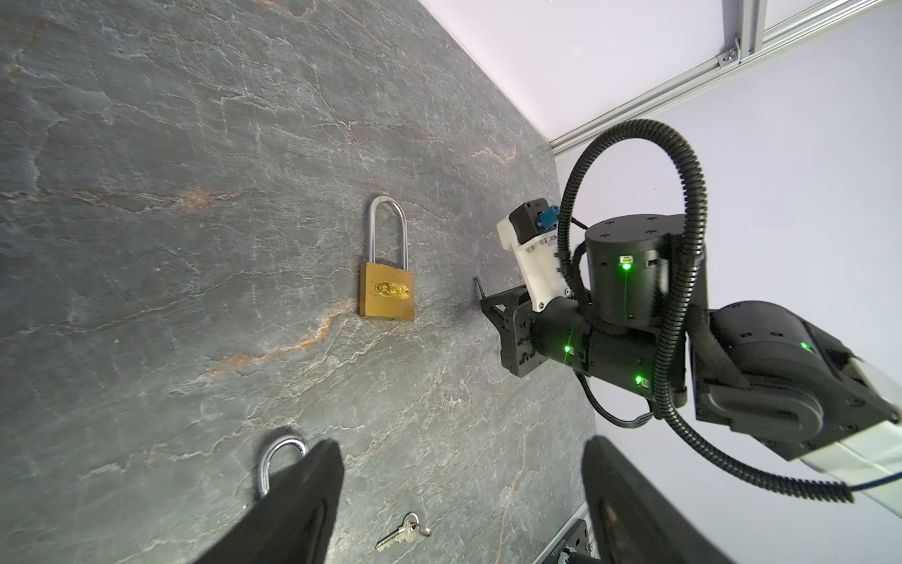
Question: To aim at the silver shackle seen at (x=383, y=198), where should the TCP go, across and up or down?
Answer: left by 6.9 centimeters and up by 1.2 centimeters

Question: To aim at the small silver key seen at (x=411, y=529), where should the TCP go, across and up or down?
Answer: left by 3.7 centimeters and down by 21.7 centimeters

Question: How much space is there between your fingertips and the brass padlock?
Answer: 20.9 centimeters

Question: how far do I still have to push forward to be even with the silver shackle seen at (x=383, y=198)
Answer: 25.6 centimeters

